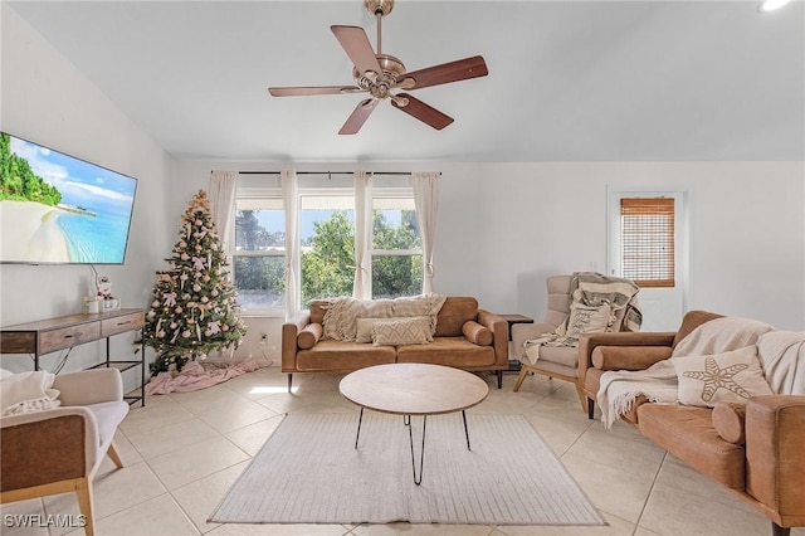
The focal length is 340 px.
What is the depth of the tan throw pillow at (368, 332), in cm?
343.3
